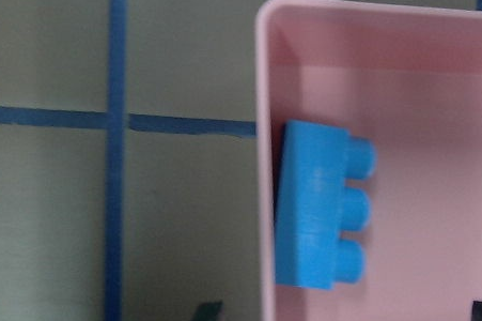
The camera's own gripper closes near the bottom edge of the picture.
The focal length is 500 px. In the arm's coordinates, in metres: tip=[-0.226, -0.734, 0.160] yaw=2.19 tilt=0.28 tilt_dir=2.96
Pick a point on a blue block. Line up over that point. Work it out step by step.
Blue block: at (317, 209)
Where the gripper would land: (292, 256)
Offset right in the image ≈ 0.016 m
Offset up in the image ≈ 0.026 m
Image right, in the arm's axes = (cos(yaw), sin(yaw)) = (cos(2.19), sin(2.19)) = (-0.580, 0.814)
Image up, in the arm's axes = (-sin(yaw), cos(yaw)) = (-0.814, -0.580)
Move = offset right × image right + offset up × image up = 0.016 × (-0.580, 0.814) + 0.026 × (-0.814, -0.580) = (-0.030, -0.002) m
Goal = tip + move = (-0.226, -0.734) + (-0.030, -0.002) = (-0.256, -0.736) m
Distance to move = √((-0.030)² + (-0.002)²) = 0.030 m
Lined up to begin with (within 0.02 m)? 0.030 ≥ 0.02, so no
